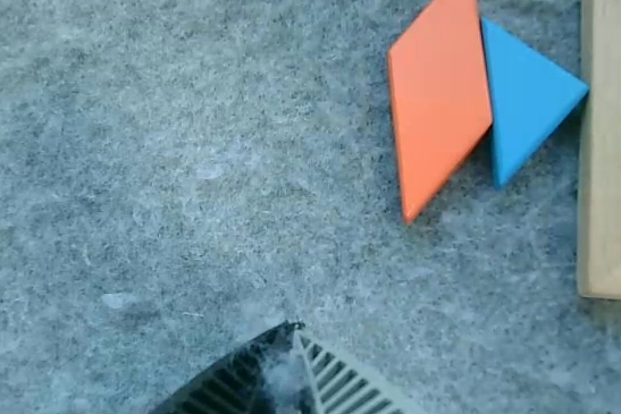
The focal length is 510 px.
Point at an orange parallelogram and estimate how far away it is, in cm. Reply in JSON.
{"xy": [441, 96], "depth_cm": 13.5}
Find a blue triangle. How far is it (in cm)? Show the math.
Position in the image: (526, 96)
Opposite edges: (492, 102), (585, 95)
Size in pixels = √((585 − 492)² + (102 − 95)²) = 93 px
True size ≈ 2.3 cm
Depth = focal length × true size ÷ size in pixels = 510 × 2.3 ÷ 93 = 12.6 cm
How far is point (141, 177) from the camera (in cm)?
15.7
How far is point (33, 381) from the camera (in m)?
0.151
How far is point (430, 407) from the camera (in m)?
0.132
